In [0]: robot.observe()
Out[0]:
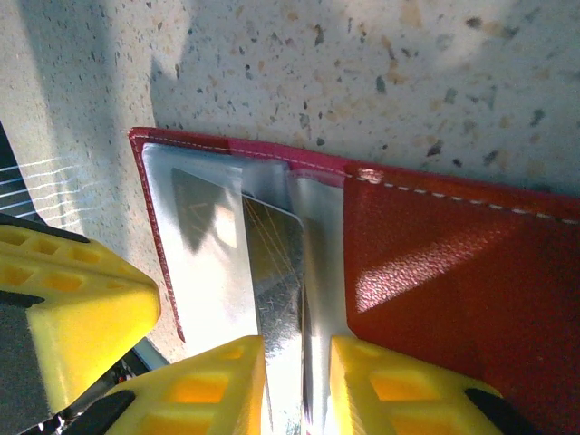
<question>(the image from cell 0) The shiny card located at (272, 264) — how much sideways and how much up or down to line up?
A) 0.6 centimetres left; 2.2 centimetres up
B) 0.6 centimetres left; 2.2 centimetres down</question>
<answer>A)</answer>
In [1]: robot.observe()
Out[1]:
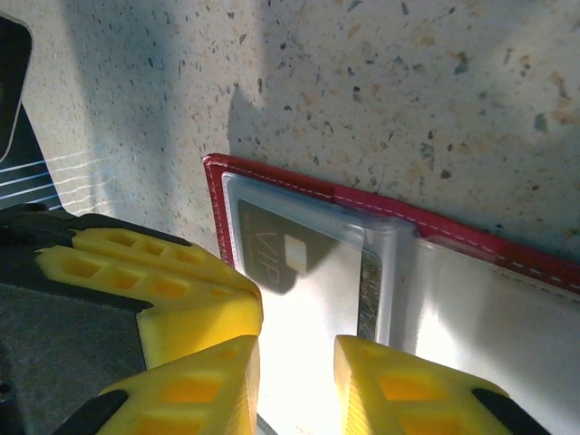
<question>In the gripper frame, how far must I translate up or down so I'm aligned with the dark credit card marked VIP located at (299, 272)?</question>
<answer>0.8 centimetres up</answer>
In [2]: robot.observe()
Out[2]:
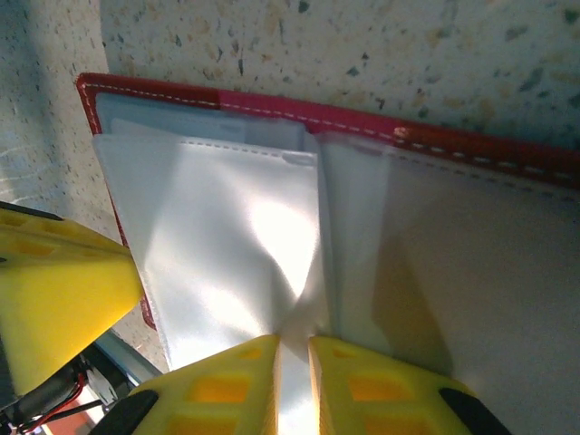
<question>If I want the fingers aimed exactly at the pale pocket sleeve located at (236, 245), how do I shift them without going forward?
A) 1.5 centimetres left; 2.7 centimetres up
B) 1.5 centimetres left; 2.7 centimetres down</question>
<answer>A)</answer>
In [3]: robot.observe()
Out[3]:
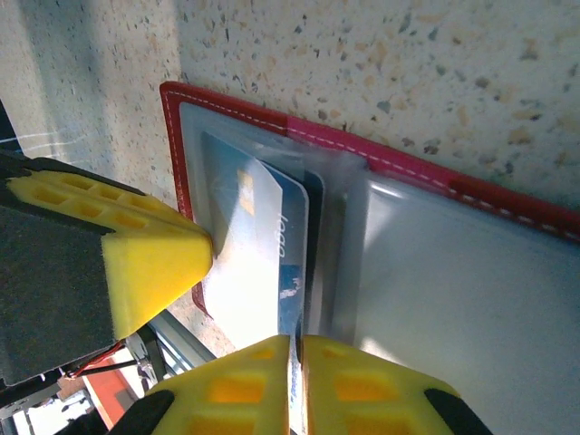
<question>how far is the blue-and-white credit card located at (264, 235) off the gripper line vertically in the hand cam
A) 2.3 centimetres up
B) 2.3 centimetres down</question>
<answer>A)</answer>
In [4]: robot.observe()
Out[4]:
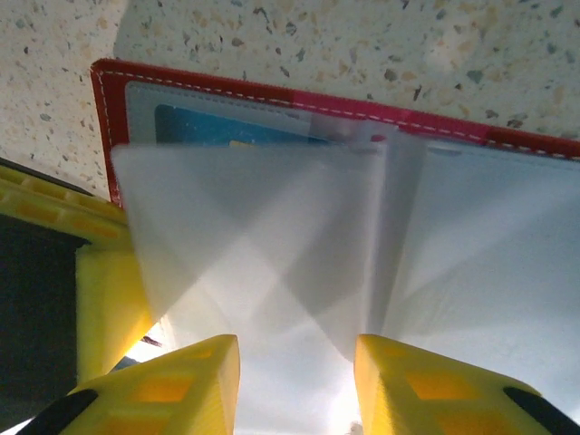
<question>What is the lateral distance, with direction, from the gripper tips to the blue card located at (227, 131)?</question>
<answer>1.8 centimetres left</answer>
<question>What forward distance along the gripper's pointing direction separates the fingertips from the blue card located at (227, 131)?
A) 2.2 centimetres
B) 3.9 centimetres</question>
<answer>A)</answer>
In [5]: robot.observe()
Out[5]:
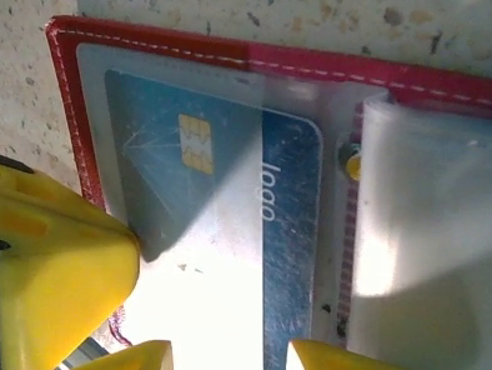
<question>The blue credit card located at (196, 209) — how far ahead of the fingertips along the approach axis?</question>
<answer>2.2 centimetres</answer>
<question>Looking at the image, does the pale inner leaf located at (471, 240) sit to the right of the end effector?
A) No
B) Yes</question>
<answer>B)</answer>
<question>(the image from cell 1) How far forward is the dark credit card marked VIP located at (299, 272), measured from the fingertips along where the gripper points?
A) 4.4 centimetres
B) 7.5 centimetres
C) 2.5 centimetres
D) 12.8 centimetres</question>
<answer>C)</answer>
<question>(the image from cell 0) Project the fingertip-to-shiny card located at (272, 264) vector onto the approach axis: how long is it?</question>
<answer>0.8 centimetres</answer>
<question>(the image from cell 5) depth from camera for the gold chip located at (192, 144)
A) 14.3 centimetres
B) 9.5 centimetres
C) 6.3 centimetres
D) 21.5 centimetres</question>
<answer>B)</answer>
